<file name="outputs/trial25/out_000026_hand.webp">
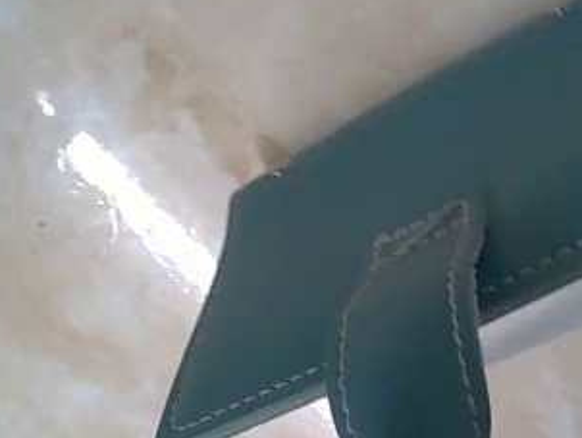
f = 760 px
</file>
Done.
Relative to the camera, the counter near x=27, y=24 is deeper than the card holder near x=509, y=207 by 9.9 centimetres.
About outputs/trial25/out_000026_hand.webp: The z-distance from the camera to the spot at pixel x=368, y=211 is 14.4 centimetres.
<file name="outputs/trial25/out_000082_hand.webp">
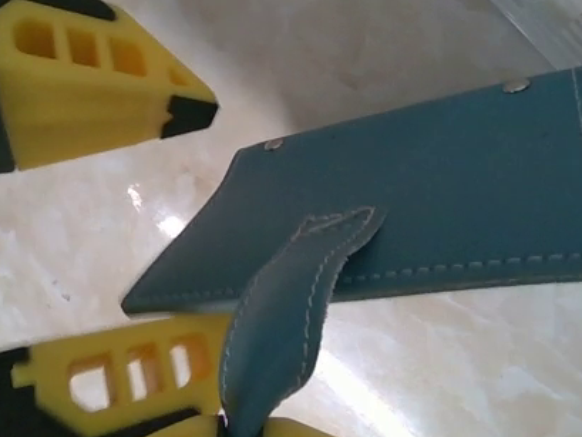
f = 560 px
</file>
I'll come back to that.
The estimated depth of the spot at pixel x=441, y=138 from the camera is 14.2 centimetres.
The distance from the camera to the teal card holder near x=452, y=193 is 11.9 centimetres.
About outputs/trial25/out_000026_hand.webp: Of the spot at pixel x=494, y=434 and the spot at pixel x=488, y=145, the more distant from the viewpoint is the spot at pixel x=494, y=434.
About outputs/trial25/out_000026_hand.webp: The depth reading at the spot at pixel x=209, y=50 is 20.0 centimetres.
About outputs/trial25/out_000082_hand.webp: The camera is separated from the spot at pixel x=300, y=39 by 21.5 centimetres.
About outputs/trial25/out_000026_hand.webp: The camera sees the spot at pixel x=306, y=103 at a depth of 19.6 centimetres.
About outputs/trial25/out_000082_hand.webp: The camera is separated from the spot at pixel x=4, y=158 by 14.9 centimetres.
